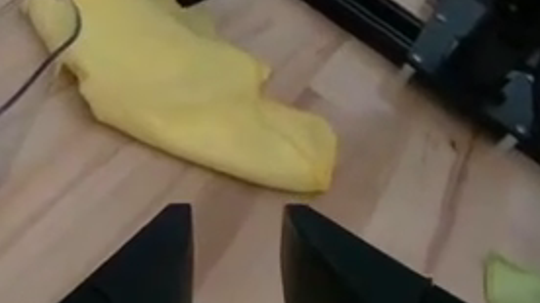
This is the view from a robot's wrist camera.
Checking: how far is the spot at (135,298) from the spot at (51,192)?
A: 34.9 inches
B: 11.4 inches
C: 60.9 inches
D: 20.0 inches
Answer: B: 11.4 inches
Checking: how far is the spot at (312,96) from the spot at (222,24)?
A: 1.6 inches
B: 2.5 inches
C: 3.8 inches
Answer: C: 3.8 inches
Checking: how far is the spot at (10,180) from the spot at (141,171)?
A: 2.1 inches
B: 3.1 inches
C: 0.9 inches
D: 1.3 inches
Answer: B: 3.1 inches
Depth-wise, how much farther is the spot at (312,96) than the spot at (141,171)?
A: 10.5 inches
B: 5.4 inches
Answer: B: 5.4 inches
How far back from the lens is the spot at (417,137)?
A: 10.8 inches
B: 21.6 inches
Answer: B: 21.6 inches
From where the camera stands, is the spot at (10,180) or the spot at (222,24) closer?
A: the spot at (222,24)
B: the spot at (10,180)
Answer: B: the spot at (10,180)
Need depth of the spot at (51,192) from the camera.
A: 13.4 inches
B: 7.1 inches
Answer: A: 13.4 inches
